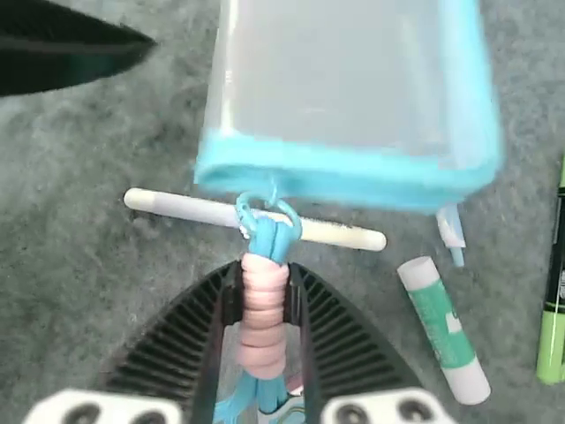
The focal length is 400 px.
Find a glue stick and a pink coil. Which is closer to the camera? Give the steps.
Glue stick: pixel (465, 377), depth: about 21.4 cm
Pink coil: pixel (261, 353), depth: about 13.1 cm
Depths: 13.1 < 21.4
Closer to the camera: pink coil
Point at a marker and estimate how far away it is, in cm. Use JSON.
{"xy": [552, 335], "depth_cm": 23.0}
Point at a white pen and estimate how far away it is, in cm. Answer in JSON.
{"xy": [171, 205], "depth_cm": 21.1}
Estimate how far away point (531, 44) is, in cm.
24.7
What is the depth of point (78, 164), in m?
0.215
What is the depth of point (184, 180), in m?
0.220
